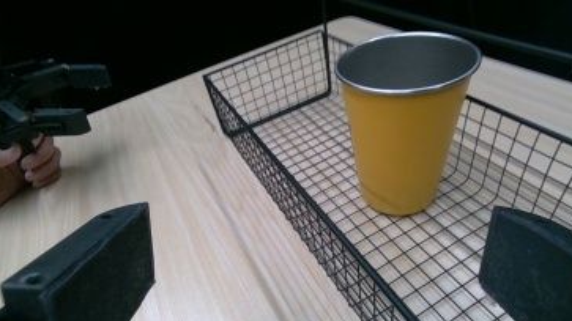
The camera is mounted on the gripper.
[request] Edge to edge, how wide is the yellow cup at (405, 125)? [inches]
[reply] 2.8
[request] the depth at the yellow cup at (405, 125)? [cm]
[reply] 19.8
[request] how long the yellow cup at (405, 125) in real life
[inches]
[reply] 4.8
